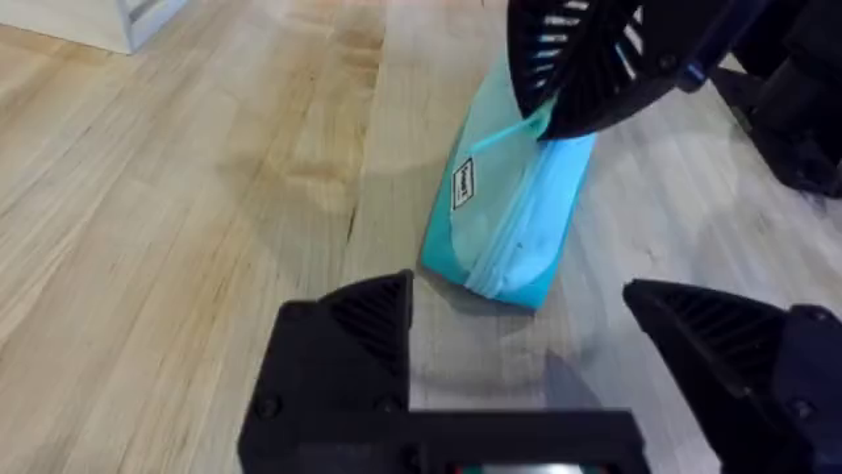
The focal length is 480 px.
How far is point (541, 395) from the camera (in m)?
0.249
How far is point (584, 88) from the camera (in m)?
0.189
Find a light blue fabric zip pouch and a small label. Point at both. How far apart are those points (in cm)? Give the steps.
Light blue fabric zip pouch: at (513, 178), depth ≈ 23.6 cm
Small label: at (463, 175), depth ≈ 27.7 cm
Gap across the image ≈ 2.2 cm
Depth gap = 27.7 - 23.6 = 4.1 cm
Distance = √(gap across the image² + depth gap²) = √(2.2² + 4.1²) = 4.7 cm
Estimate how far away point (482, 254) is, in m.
0.251
